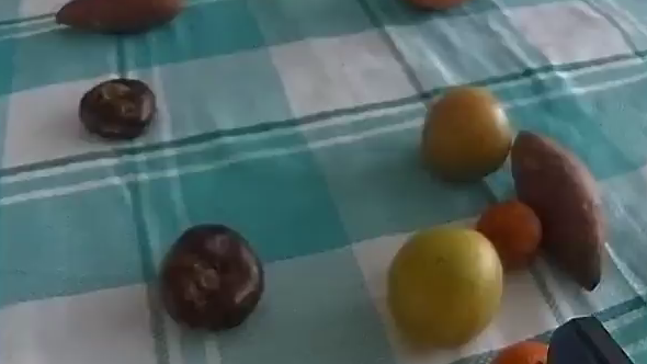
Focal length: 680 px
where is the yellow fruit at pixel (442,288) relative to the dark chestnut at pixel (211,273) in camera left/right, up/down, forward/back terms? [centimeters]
right: 9.4 centimeters, down: 0.1 centimeters and back: 2.9 centimeters

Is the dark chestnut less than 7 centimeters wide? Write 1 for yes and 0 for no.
1

